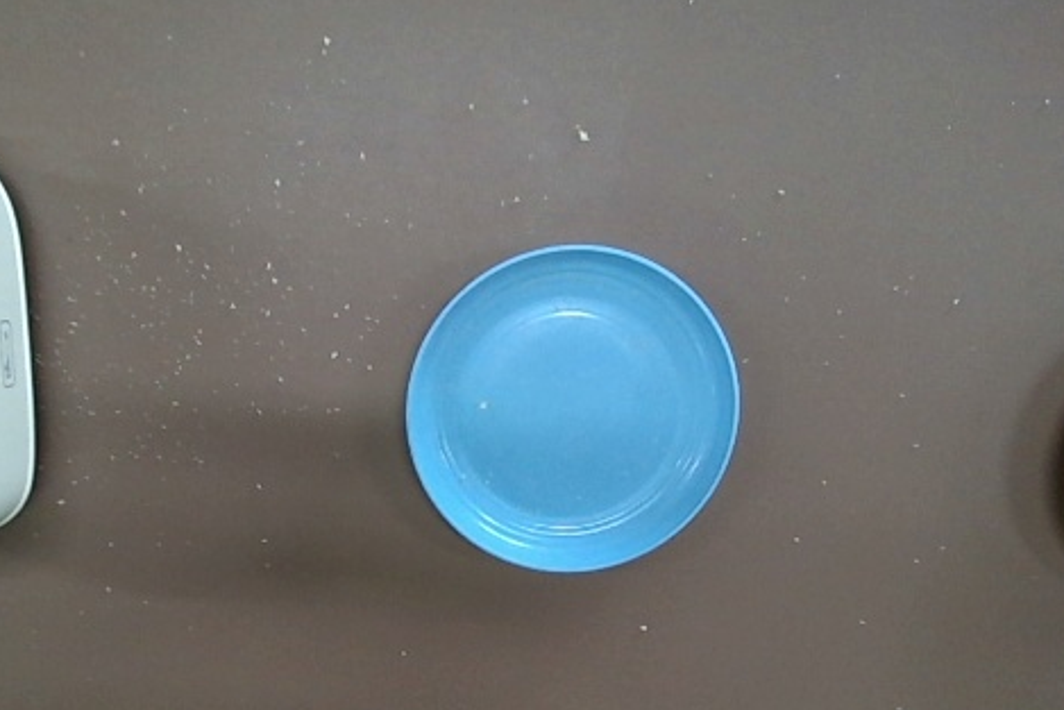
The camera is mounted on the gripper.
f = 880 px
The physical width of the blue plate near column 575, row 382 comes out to 197 millimeters.
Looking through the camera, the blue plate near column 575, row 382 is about 535 millimeters away.
